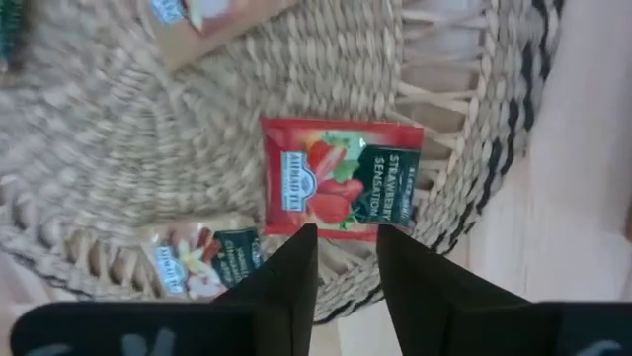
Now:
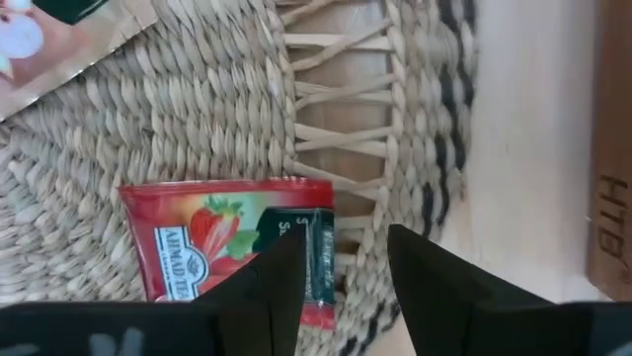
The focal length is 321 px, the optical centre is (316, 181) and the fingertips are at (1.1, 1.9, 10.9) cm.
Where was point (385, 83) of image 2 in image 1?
[476, 54]
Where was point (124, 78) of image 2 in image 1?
[275, 37]
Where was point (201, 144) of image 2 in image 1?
[324, 92]
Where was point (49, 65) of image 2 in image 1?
[228, 24]
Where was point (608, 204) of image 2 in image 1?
out of view
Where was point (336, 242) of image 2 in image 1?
[417, 178]
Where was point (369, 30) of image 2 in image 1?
[471, 10]
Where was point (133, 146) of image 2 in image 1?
[273, 90]
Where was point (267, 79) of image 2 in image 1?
[383, 44]
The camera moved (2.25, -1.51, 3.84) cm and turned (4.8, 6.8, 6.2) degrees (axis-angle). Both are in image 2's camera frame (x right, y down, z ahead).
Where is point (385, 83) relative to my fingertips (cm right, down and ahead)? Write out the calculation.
Match in image 1: (476, 54)
Lens distortion: small, but the parallax is too slight for a reliable depth
Depth ~ 10.5 cm
Right of the camera = (x - centre x) * depth / focal length = (385 - 316) * 10.5 / 321 = 2.3 cm
Down from the camera = (y - centre y) * depth / focal length = (83 - 181) * 10.5 / 321 = -3.2 cm
Offset = (right, down, depth) - fingertips = (2.3, -3.2, 10.5) - (1.1, 1.9, 10.9) = (1.2, -5.1, -0.4) cm
If I closed now, would that point be between the fingertips? no
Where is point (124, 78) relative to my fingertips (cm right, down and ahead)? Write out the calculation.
Match in image 1: (275, 37)
Lens distortion: small
Corrected for the turn = (275, 37) rotated by (-4.8, -6.8, -6.2) degrees = (224, 72)
Parallax in x = 224 - 124 = 100 px
Pixels from centre = 224 - 316 = -92 px
Depth = (focal length * move right - pixels from centre * move ahead) / parallax = (321 * 2.25 - (-92) * 3.84) / 100 = (722.25 - (-353.28)) / 100 = 1075.53 / 100 = 10.8 cm
Right of the camera = (x - centre x) * depth / focal length = (124 - 316) * 10.8 / 321 = -6.5 cm
Down from the camera = (y - centre y) * depth / focal length = (78 - 181) * 10.8 / 321 = -3.5 cm
Offset = (right, down, depth) - fingertips = (-6.5, -3.5, 10.8) - (1.1, 1.9, 10.9) = (-7.6, -5.4, -0.1) cm
If I closed now, would that point be between the fingertips? no
